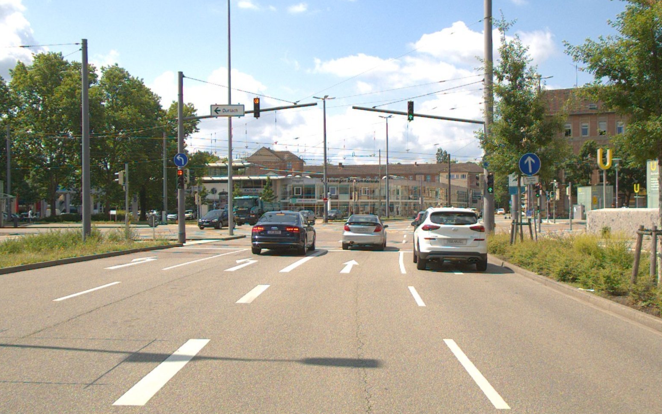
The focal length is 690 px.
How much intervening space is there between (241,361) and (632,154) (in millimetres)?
7735

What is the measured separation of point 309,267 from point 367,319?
29.5 ft

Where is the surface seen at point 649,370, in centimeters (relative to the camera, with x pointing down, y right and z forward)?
(158, 321, 694)

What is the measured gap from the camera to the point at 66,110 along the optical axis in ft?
263

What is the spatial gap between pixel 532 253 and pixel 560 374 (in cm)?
1199

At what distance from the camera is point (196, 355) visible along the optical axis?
7.39m

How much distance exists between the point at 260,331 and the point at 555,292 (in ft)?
23.2

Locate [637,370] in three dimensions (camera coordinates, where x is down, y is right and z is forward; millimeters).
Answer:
(1578, 3112, 6977)

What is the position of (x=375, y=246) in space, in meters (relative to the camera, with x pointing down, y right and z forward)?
(1.48, 1.79, 27.55)

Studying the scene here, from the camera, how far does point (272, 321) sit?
9.70 meters

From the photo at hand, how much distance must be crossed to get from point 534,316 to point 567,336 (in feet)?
5.47

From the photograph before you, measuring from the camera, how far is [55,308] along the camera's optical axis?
10.5 m

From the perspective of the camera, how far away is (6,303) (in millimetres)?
10912

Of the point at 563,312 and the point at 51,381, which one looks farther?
the point at 563,312

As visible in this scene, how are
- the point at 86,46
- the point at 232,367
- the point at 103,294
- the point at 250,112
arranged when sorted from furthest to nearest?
the point at 250,112 → the point at 86,46 → the point at 103,294 → the point at 232,367

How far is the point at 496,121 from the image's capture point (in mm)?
23624

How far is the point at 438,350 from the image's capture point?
787cm

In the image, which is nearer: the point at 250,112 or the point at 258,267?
the point at 258,267

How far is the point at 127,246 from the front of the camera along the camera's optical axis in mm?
23592

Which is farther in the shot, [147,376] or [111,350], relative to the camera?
[111,350]

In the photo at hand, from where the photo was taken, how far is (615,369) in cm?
699

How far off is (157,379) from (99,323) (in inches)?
135

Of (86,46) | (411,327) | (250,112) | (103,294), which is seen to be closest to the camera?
(411,327)
